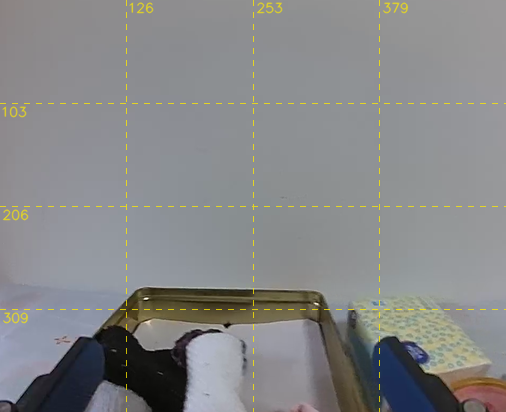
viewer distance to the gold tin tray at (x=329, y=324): 0.26 m
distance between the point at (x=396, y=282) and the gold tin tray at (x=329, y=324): 0.16 m
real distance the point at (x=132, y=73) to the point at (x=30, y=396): 0.37 m
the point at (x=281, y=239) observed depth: 0.37 m
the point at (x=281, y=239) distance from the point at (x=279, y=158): 0.09 m
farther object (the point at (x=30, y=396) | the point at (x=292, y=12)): The point at (x=292, y=12)
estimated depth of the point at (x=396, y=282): 0.37 m
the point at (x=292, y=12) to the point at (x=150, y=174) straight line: 0.26 m
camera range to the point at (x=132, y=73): 0.36 m
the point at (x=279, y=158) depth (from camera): 0.36 m
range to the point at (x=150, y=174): 0.37 m
